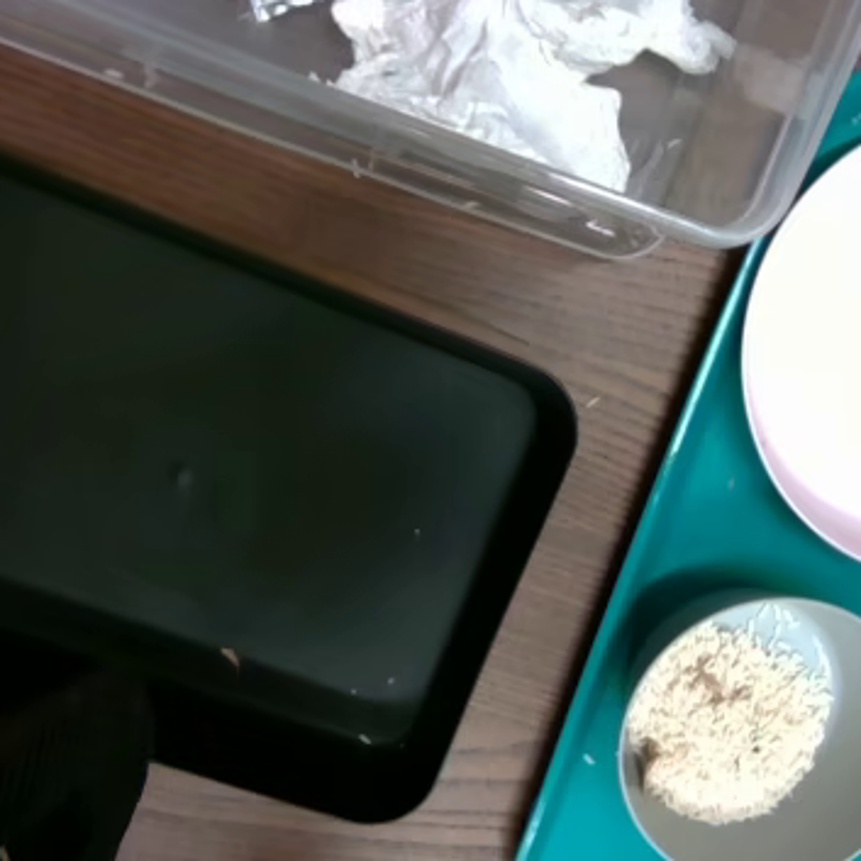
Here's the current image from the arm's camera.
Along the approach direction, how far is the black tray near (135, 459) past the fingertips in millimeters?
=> Approximately 201 millimeters.
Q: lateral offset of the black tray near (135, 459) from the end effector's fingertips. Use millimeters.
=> Close to 155 millimeters left.
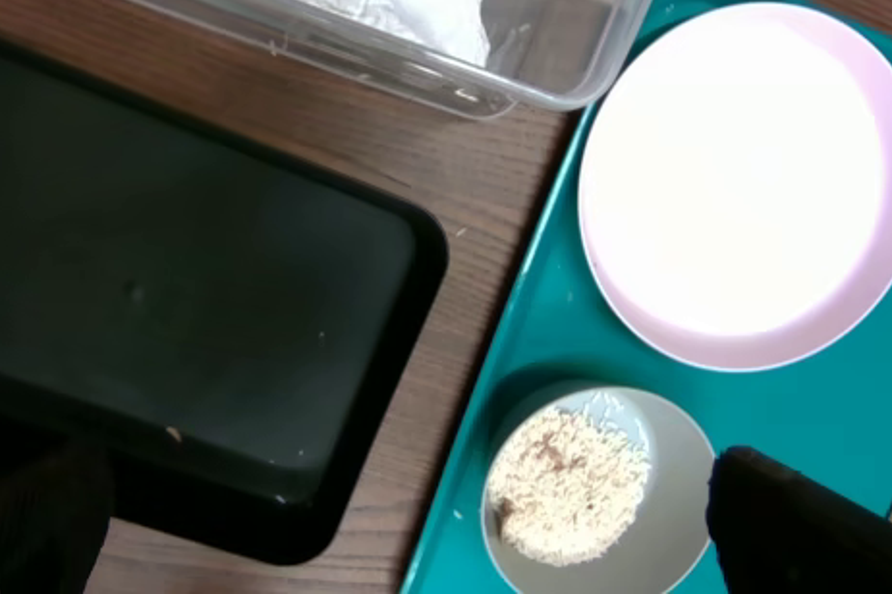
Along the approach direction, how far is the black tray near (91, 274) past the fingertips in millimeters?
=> Approximately 201 millimeters.
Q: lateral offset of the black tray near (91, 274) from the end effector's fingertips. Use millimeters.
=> Close to 159 millimeters left.
